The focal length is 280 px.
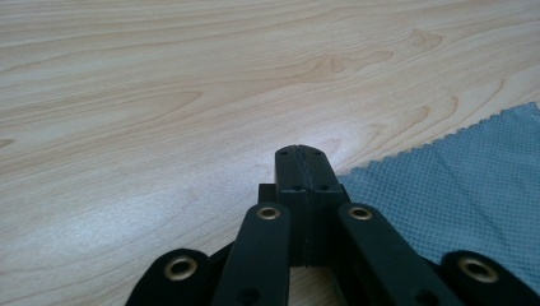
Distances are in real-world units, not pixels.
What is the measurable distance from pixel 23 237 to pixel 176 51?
0.442ft

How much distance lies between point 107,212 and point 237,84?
4.20 inches

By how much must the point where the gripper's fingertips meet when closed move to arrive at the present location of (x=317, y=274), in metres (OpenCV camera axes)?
(0.013, 0.050, 0.018)

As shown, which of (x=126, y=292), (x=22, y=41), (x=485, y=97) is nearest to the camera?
(x=126, y=292)

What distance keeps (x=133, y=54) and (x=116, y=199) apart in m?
0.10

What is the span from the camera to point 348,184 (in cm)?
16.0

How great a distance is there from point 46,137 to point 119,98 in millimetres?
41

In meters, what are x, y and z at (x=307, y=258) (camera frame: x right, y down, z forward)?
(0.011, 0.032, 0.084)

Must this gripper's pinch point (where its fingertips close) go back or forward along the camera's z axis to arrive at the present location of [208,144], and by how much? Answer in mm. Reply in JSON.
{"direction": "forward", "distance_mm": 45}

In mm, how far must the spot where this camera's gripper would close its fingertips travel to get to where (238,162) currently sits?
51

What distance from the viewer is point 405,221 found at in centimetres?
14.8

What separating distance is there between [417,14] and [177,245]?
0.30 m

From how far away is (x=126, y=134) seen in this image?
0.501 feet

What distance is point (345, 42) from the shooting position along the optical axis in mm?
228

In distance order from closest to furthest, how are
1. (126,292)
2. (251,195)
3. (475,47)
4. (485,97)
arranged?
(126,292) → (251,195) → (485,97) → (475,47)

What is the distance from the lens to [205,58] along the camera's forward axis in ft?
0.63

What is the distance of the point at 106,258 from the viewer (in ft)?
0.40

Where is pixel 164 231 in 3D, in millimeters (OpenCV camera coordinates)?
(-50, 37, 131)

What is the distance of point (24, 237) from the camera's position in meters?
0.12

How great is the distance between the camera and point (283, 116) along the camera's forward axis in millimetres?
178

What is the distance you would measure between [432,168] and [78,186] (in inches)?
8.01

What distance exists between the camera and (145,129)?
0.512 feet

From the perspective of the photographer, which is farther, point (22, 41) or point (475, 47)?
point (475, 47)

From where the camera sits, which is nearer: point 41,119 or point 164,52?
point 41,119

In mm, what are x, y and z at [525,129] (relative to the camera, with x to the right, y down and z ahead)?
(198, -19, 213)

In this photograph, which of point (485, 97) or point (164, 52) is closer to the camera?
point (164, 52)

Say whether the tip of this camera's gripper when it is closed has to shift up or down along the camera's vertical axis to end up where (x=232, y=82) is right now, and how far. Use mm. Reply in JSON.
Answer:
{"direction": "up", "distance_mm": 55}
